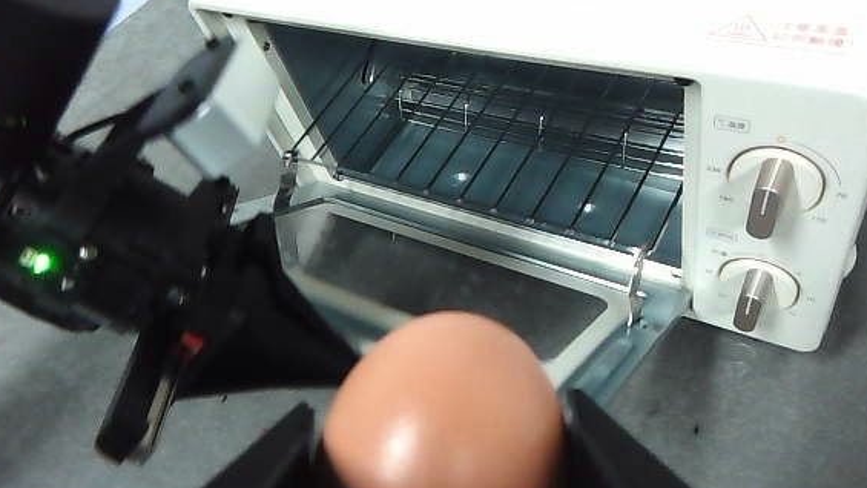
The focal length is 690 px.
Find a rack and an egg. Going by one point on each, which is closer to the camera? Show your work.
Rack: at (557, 149), depth: about 52.3 cm
Egg: at (439, 464), depth: about 9.6 cm
Depths: 9.6 < 52.3
Answer: egg
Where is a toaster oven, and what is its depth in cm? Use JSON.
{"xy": [585, 118], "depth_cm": 52.8}
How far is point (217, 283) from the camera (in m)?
0.271
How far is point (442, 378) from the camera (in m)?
0.104
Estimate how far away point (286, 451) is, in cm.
10.0
